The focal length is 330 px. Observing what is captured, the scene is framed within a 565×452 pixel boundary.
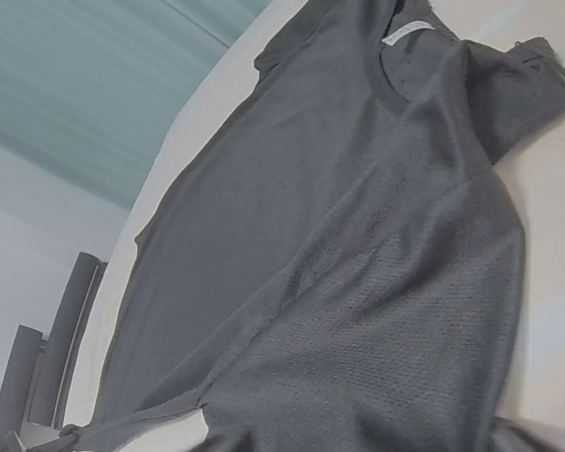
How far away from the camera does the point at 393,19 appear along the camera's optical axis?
0.229 m

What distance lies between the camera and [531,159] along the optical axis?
0.097 meters

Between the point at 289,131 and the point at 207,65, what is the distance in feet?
5.654

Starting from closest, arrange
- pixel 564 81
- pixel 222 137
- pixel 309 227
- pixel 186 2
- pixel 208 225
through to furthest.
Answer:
pixel 564 81 < pixel 309 227 < pixel 208 225 < pixel 222 137 < pixel 186 2

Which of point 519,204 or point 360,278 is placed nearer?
point 519,204

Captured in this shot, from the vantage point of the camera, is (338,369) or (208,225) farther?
(208,225)

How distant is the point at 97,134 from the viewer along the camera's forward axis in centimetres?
216.7

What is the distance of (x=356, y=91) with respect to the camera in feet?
0.687

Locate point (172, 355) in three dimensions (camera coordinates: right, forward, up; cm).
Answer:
(-9.6, 27.1, -10.7)

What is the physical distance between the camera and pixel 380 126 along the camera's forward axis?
0.180 meters

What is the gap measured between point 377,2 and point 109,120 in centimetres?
224.0

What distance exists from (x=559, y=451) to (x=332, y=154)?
0.180 meters

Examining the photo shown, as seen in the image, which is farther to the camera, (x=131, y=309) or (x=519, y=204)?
(x=131, y=309)

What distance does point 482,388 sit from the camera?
0.254 feet

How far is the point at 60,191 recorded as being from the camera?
236.9 cm

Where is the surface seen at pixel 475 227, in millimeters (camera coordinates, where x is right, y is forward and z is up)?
(62, 96, 0)

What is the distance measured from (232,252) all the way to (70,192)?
8.834 ft

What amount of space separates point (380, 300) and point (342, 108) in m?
0.145

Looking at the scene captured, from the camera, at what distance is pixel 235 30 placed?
62.35 inches

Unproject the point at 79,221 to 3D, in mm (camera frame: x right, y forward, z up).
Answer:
(-1527, 2394, 55)

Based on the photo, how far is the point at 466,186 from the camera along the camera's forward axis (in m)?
0.100

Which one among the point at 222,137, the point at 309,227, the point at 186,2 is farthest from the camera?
the point at 186,2

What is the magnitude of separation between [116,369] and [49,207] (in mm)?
2398
